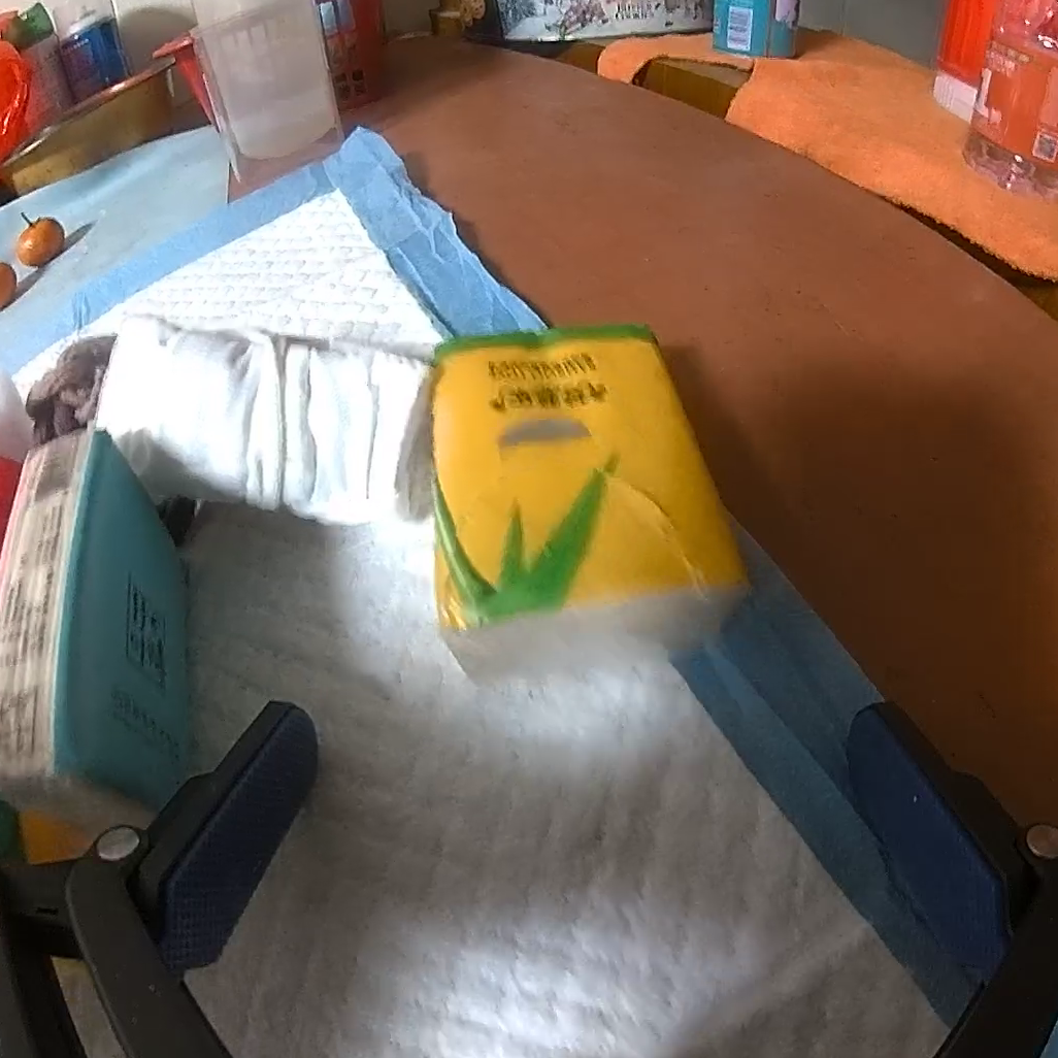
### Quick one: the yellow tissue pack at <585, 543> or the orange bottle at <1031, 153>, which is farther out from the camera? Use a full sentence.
Seen from the camera, of the orange bottle at <1031, 153> and the yellow tissue pack at <585, 543> the further one is the orange bottle.

